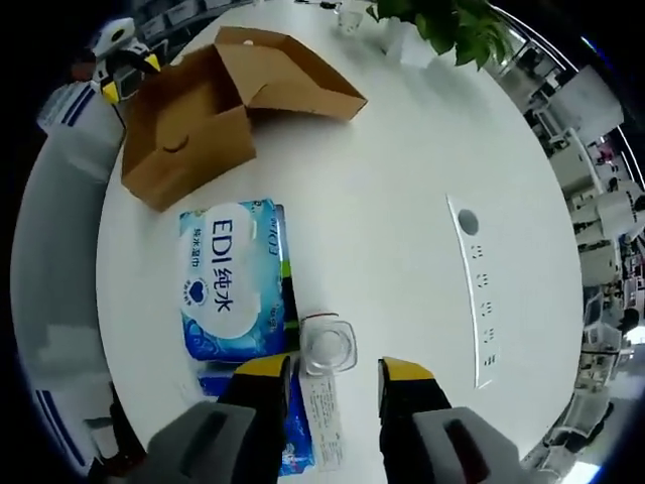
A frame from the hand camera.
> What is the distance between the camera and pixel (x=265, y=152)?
240 mm.
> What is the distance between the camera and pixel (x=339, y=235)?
234 mm.
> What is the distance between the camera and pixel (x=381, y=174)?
255 mm.
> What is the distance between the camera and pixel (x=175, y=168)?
165 mm.
